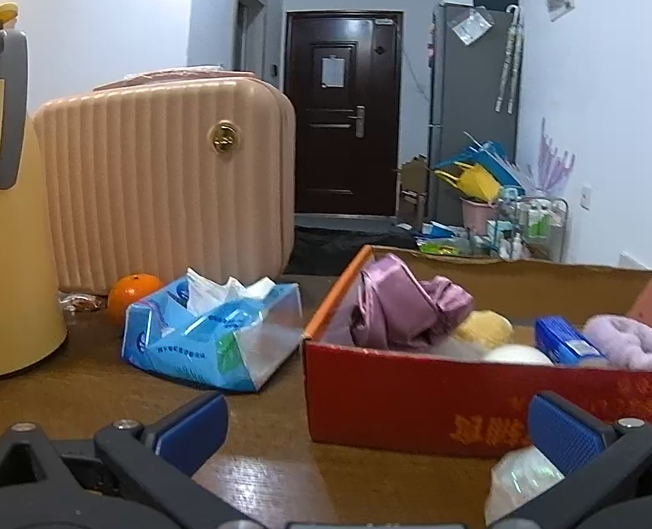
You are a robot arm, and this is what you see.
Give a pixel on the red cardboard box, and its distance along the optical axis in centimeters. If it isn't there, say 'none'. (414, 395), 25 cm
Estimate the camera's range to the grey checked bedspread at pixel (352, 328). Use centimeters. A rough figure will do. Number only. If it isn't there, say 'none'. none
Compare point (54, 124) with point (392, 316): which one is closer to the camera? point (392, 316)
